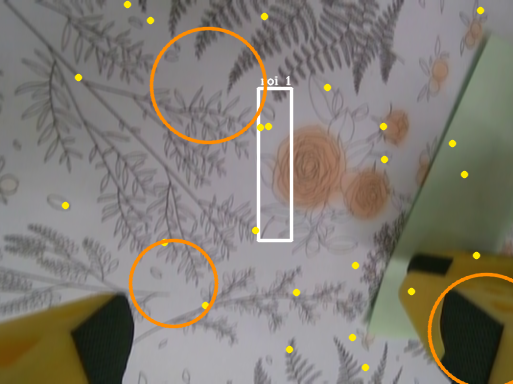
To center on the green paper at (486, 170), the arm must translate right.
